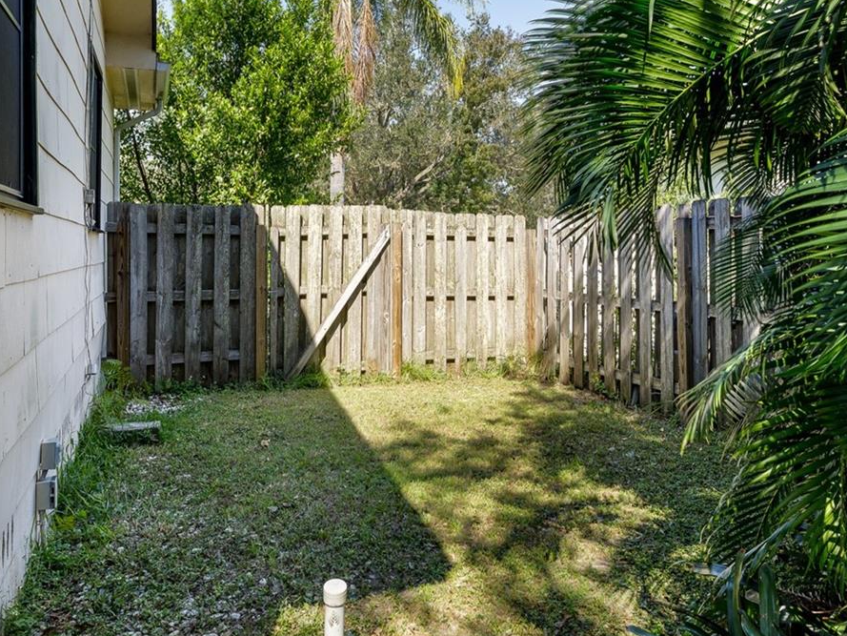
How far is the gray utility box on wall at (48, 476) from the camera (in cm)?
304.9
